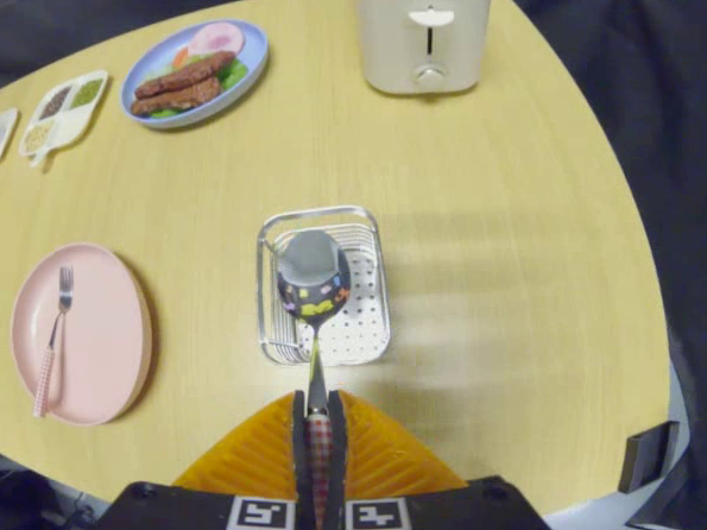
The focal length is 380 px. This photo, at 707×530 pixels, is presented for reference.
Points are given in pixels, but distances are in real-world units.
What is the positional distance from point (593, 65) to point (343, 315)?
0.848m

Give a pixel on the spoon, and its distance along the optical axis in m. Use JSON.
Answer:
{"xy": [313, 281], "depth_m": 0.177}

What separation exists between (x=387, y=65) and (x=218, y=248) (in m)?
0.262

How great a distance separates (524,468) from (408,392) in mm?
140

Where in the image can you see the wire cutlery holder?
(364, 319)

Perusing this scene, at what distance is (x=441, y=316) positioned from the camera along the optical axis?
309mm

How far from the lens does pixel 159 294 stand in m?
0.335

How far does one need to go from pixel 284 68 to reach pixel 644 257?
1.560 feet

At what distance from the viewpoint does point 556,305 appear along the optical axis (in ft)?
0.986

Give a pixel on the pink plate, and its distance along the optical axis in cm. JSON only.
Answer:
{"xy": [101, 336], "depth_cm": 31.7}

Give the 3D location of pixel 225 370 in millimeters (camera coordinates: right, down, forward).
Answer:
(-110, 108, 311)

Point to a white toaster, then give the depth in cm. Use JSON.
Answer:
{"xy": [418, 10], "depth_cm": 24.2}

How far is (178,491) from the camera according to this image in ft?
0.214

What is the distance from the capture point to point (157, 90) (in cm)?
36.9

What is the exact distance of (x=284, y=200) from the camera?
352 millimetres

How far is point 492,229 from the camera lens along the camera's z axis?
1.068 ft

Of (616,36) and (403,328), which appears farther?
(616,36)

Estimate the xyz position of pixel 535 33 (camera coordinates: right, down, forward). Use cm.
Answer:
(26.2, -35.6, 39.0)

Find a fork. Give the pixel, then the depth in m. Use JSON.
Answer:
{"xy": [54, 340], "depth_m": 0.305}

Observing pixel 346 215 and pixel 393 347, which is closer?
pixel 393 347

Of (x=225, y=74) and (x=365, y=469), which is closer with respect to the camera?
(x=365, y=469)

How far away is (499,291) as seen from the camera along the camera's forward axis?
0.310 metres

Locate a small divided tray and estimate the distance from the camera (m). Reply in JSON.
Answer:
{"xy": [64, 111], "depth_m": 0.402}
